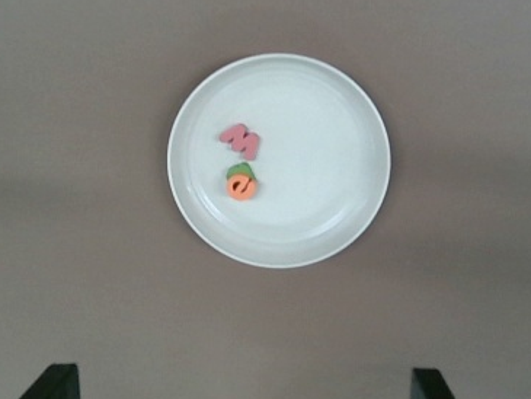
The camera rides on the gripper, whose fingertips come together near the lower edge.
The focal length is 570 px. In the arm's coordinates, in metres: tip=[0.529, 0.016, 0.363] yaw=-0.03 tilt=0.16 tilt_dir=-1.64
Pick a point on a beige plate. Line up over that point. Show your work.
Beige plate: pixel (328, 117)
Spot straight below the gripper: (273, 130)
Error right in the picture ≈ 0.050 m
Error up in the picture ≈ 0.012 m
Picture right, in the arm's axes = (cos(yaw), sin(yaw)) = (cos(-0.03), sin(-0.03)) = (1.000, -0.030)
Picture up, in the arm's axes = (-sin(yaw), cos(yaw)) = (0.030, 1.000)
Move = error right × picture right + error up × picture up = 0.050 × (1.000, -0.030) + 0.012 × (0.030, 1.000) = (0.050, 0.011) m
New position = tip + move = (0.529, 0.016) + (0.050, 0.011) = (0.579, 0.027) m
Length of the move = √(0.050² + 0.011²) = 0.051 m
Lined up already (within 0.02 m)? 0.051 ≥ 0.02, so no
